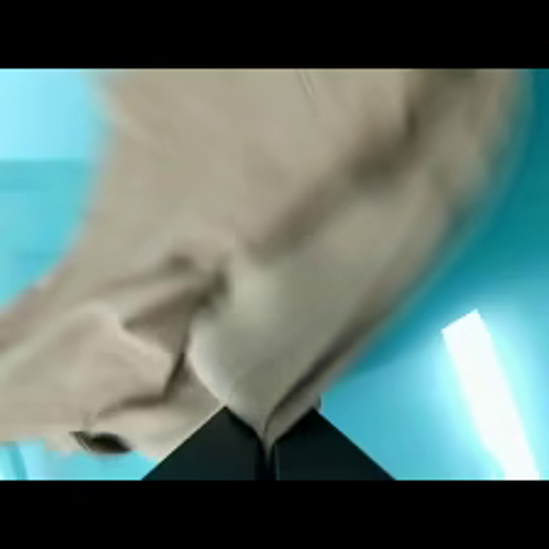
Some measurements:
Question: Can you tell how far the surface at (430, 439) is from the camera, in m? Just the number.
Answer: 0.380

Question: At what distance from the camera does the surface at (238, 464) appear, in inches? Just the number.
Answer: 5.5

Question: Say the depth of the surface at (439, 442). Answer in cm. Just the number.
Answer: 37.7

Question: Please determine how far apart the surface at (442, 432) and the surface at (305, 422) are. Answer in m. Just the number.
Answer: 0.254

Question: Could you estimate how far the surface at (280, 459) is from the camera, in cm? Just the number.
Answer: 13.6

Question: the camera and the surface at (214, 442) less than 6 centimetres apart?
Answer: no

